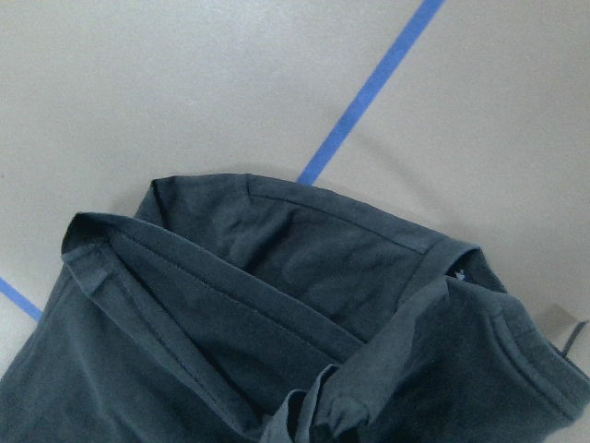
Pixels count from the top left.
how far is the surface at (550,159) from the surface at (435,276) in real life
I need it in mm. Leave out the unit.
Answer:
93
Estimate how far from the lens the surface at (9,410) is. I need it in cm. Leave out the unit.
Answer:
32.1
